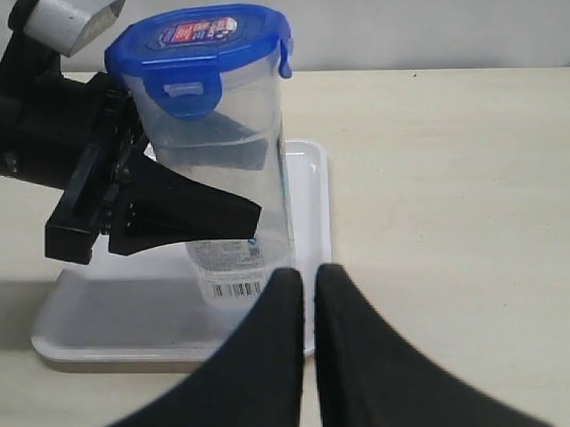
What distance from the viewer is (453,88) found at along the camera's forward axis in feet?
2.064

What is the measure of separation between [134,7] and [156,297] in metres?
0.416

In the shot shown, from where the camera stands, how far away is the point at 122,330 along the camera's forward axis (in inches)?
14.08

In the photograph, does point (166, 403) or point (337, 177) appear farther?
point (337, 177)

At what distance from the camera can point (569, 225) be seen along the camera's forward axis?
16.75 inches

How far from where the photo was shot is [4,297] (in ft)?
1.269

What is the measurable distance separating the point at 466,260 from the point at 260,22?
0.810 feet

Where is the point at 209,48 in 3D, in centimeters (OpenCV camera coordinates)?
(-3.3, -7.3, 22.7)

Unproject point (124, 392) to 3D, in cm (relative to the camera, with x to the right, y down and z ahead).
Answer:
(-9.6, 10.7, 32.1)

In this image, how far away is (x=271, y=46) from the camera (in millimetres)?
231

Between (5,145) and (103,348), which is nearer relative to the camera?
(5,145)

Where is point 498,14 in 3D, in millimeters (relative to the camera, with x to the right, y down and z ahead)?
(255, -239, 618)

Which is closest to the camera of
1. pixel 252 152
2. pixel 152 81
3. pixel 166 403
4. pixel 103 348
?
pixel 166 403

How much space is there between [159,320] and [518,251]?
27.0cm

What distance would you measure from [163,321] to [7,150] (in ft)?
0.512

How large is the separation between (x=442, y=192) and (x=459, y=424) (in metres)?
0.427

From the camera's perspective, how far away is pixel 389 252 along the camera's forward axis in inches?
15.98

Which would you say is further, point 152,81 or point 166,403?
point 152,81

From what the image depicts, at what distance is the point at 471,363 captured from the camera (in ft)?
1.070

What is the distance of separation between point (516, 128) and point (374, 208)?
0.212m

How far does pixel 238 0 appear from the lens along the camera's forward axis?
0.623 metres

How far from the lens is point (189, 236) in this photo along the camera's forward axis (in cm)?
27.5

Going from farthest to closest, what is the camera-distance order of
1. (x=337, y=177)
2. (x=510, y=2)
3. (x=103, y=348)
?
(x=510, y=2)
(x=337, y=177)
(x=103, y=348)
